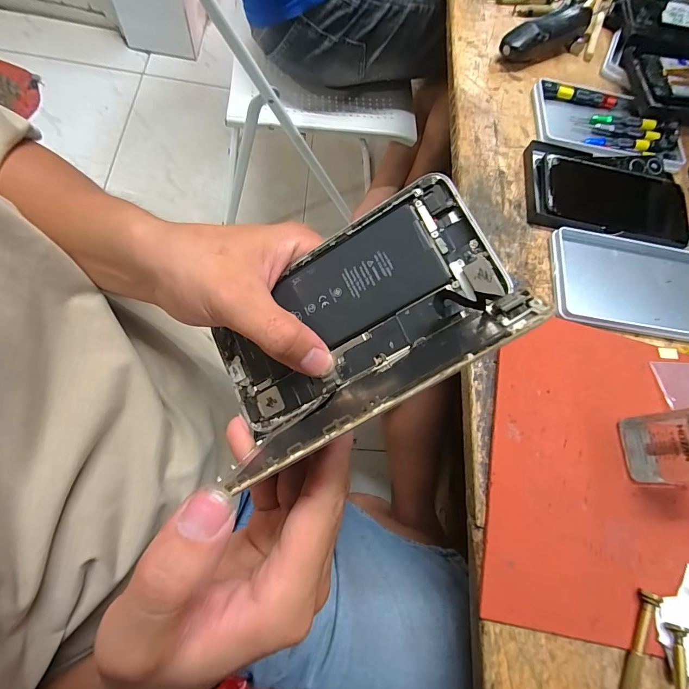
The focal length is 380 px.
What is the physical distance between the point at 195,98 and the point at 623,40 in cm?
120.9

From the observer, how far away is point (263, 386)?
0.221 m

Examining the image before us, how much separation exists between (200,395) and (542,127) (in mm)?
464

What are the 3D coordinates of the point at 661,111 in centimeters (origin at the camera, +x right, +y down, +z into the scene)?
(36.9, -27.2, 44.7)

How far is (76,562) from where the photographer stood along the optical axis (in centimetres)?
23.0

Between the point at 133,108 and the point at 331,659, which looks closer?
the point at 331,659

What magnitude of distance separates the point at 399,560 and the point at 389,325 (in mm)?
327

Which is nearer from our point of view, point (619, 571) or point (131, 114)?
point (619, 571)

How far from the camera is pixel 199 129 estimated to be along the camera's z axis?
1225 mm

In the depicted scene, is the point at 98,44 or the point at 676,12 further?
the point at 98,44

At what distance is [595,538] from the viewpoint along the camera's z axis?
0.297 meters

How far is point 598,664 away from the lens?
273 millimetres

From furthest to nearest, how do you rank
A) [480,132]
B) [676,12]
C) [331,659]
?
[676,12] > [480,132] > [331,659]

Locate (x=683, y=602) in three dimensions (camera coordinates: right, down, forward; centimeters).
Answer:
(25.3, 19.2, 28.6)

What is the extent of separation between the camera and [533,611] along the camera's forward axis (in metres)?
0.276

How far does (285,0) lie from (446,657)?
2.921 ft

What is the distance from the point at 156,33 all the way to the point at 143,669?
1667 millimetres

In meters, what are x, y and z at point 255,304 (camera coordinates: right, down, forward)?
(-0.044, -0.020, 0.192)

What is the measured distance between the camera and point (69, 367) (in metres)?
0.252

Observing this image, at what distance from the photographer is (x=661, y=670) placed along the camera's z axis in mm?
278

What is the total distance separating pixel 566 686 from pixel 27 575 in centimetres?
35.0

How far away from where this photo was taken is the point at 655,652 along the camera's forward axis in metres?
0.277

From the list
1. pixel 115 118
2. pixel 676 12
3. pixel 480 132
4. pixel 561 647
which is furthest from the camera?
pixel 115 118
